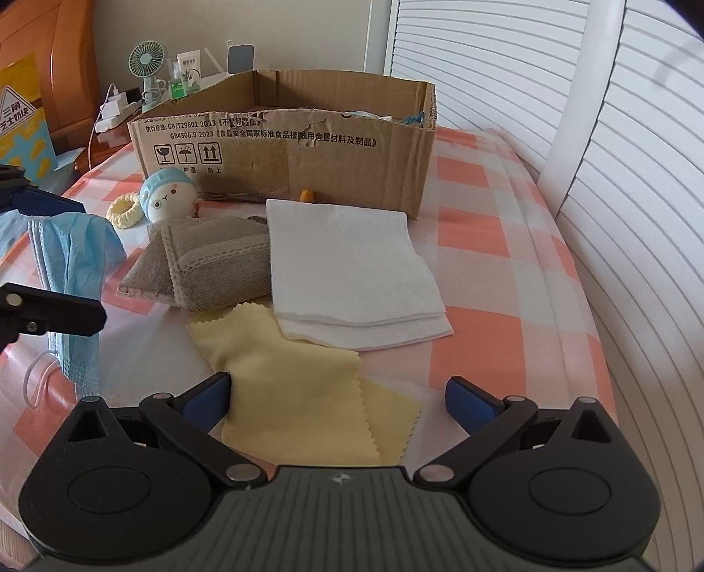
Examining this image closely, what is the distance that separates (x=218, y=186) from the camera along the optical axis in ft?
0.803

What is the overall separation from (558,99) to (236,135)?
1.302ft

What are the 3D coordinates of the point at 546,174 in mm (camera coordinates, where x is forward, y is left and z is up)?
(322, -247, 154)

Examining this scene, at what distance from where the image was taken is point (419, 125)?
34.0cm

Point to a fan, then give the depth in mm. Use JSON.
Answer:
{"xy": [148, 66], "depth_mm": 544}

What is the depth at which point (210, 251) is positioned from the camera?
172 millimetres

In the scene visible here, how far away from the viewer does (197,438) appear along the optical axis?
0.071m

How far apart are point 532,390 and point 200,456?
0.522ft

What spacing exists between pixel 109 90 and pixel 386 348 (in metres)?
0.859

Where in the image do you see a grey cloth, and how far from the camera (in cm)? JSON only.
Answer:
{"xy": [207, 269], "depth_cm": 16.7}

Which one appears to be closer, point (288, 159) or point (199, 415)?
point (199, 415)

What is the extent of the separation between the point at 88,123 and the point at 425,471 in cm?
96.8

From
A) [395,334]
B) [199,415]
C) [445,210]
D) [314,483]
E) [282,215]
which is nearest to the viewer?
[314,483]

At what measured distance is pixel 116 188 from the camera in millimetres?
278

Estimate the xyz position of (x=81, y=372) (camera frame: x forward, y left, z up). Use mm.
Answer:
(125, 133, -37)

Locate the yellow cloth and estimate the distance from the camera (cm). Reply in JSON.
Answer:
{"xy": [291, 387], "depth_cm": 13.6}

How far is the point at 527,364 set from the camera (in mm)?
160

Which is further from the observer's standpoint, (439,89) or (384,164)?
(439,89)

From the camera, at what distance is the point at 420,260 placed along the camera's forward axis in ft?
0.682

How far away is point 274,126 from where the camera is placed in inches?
7.79

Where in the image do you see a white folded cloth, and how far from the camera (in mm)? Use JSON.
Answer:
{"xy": [352, 269], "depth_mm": 193}
